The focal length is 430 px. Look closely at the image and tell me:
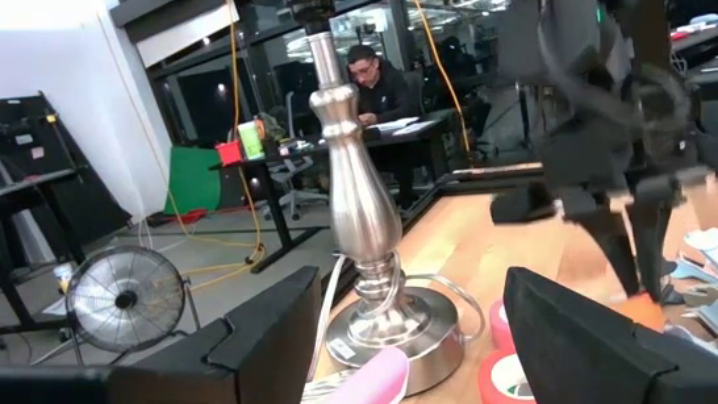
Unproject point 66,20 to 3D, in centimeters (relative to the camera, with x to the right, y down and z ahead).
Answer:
(-285.8, -177.3, 424.8)

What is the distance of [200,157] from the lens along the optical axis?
4.71m

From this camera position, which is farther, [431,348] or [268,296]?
[431,348]

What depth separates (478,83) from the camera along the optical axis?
3.42 meters

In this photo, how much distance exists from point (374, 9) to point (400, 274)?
11.730 ft

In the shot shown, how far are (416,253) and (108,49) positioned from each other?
199.91 inches

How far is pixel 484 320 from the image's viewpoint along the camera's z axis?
16.13 inches

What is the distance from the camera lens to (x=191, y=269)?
10.947 ft

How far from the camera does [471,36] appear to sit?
3545 millimetres

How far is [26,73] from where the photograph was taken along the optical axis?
3.98m

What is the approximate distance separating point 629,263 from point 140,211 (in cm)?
519.5

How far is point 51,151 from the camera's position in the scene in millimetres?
2903

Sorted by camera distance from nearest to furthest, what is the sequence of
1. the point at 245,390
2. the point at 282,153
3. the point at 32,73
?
1. the point at 245,390
2. the point at 282,153
3. the point at 32,73

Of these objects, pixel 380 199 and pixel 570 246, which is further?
pixel 570 246

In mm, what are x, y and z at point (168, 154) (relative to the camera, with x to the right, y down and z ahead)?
(-2184, -543, 4965)

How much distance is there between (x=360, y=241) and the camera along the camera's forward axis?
1.134 feet

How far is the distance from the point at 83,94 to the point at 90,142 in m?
0.49

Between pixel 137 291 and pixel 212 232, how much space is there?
6.307 feet

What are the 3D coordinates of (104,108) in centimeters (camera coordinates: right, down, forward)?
(-265.9, -97.5, 452.3)

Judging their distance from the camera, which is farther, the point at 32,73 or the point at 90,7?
the point at 90,7

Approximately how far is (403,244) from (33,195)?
313.9 centimetres

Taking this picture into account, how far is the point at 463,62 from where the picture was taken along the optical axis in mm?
3587

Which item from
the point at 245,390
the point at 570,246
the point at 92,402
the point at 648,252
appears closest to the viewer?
the point at 92,402
